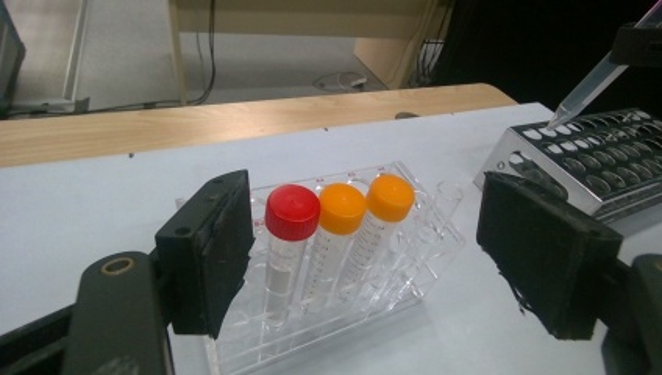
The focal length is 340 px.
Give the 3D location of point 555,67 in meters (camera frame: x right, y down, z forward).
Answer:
(0.726, -0.387, 1.087)

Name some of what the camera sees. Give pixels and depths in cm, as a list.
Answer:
- metal rack (600,157): 31.5 cm

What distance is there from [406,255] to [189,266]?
5.72 inches

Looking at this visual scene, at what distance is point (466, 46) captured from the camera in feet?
4.528

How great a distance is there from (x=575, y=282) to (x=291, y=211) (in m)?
0.087

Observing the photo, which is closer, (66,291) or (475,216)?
(66,291)

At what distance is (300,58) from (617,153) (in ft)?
6.727

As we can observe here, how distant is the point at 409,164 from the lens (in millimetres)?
374

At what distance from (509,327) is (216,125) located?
1.147ft

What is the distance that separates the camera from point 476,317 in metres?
0.252

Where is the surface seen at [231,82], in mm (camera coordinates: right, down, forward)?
(-520, -556, 1784)

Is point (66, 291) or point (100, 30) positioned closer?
point (66, 291)

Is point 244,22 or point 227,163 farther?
point 244,22

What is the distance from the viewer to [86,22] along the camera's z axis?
1.972 m

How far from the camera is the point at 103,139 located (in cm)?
34.3

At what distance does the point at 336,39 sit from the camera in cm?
250.6

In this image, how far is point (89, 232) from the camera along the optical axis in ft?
0.801

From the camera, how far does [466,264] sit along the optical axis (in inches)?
11.30
